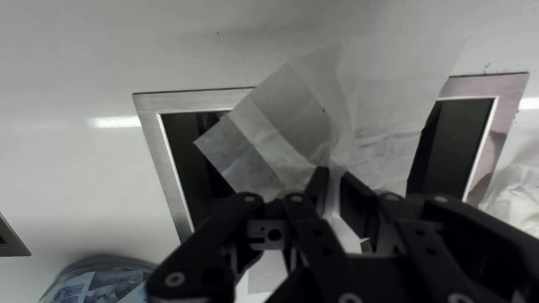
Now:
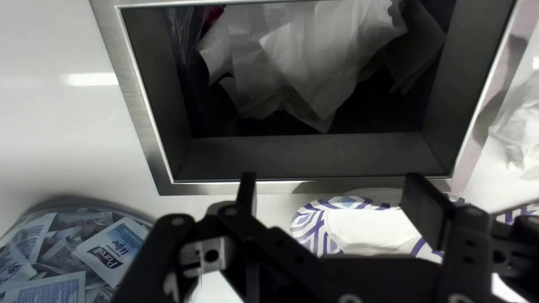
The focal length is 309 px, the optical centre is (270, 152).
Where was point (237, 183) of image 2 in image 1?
hidden
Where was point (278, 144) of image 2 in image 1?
hidden
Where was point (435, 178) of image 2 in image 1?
hidden
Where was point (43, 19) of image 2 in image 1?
[97, 120]
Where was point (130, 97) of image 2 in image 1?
[164, 177]
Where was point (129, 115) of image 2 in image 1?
[163, 191]
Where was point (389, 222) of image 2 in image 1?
hidden
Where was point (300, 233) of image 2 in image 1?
hidden
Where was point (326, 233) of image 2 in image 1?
hidden
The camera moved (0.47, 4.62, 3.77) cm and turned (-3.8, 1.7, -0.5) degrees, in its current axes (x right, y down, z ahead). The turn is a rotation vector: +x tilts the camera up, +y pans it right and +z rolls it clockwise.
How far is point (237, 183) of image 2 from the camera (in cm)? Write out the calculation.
In image 1: hidden, so can't triangulate
Depth by eye ~ 28.7 cm
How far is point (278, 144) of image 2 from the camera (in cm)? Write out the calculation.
In image 1: hidden, so can't triangulate
Depth by eye ~ 32.6 cm
